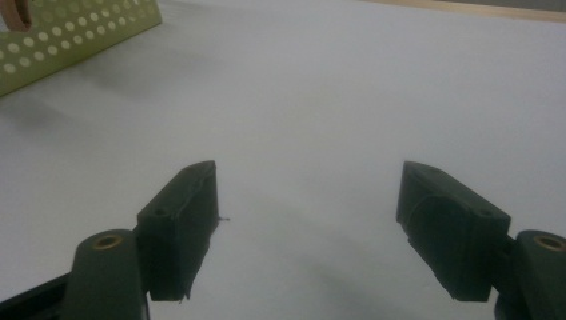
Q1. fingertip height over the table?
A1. The tips are 2.2 inches up.

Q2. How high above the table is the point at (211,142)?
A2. Its height is 0.0 inches.

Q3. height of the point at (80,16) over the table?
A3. It's 1.7 inches up.

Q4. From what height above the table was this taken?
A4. The camera is at 5.5 inches.

